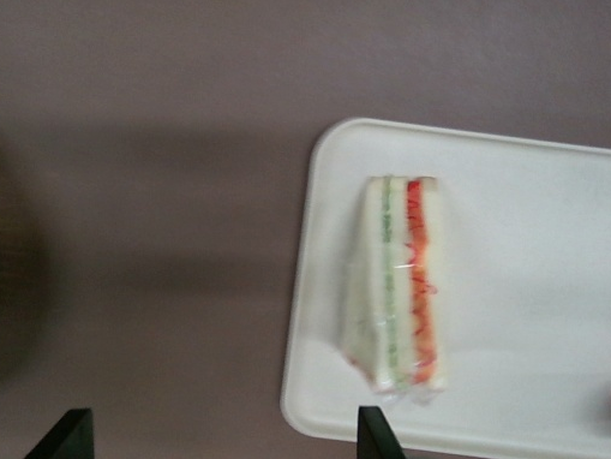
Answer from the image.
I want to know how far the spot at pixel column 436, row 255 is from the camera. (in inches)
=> 13.9 inches
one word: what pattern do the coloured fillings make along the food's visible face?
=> stripes
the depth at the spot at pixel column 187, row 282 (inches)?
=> 14.5 inches
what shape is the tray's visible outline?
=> rectangular with rounded corners
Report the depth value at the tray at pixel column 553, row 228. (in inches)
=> 13.7 inches
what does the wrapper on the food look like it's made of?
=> It looks like thin clear plastic film.
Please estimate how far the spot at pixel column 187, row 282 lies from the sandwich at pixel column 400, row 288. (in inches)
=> 6.5 inches
